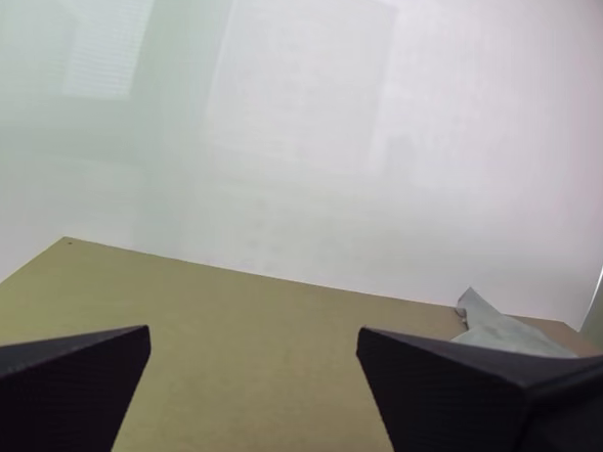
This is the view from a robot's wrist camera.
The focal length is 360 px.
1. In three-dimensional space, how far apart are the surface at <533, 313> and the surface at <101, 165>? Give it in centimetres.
104.1 centimeters
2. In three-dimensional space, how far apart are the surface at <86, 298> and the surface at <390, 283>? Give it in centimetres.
51.0 centimeters
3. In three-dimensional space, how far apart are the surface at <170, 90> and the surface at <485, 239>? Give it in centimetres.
66.3 centimeters
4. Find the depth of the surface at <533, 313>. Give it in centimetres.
78.5 centimeters
